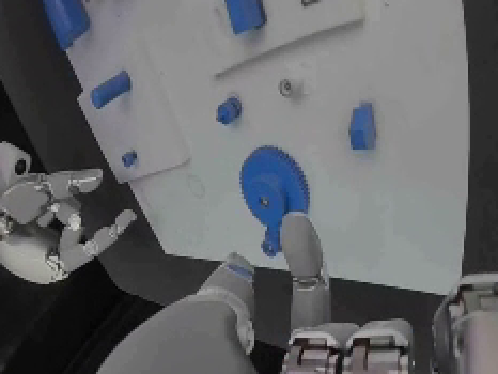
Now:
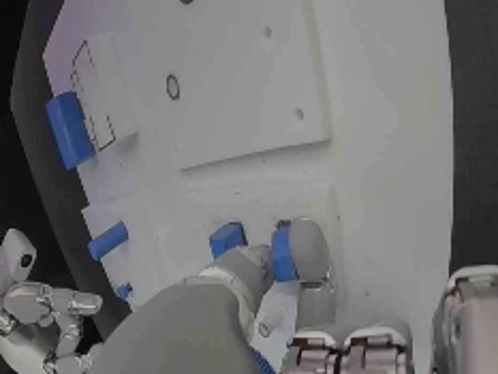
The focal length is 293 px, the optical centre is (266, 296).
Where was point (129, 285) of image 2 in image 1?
[133, 151]
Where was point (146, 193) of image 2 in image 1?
[147, 27]
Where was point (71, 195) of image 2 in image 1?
[63, 104]
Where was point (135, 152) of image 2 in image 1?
out of view
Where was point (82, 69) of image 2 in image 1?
out of view
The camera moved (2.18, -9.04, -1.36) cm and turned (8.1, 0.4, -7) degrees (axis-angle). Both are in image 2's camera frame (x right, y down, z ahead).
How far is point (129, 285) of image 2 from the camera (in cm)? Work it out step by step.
Same point in image 1: (133, 151)
Lens distortion: too large to triangulate
Estimated depth ≈ 31.0 cm
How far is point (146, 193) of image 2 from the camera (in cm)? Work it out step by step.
Same point in image 1: (147, 27)
Lens distortion: too large to triangulate
Estimated depth ≈ 22.7 cm
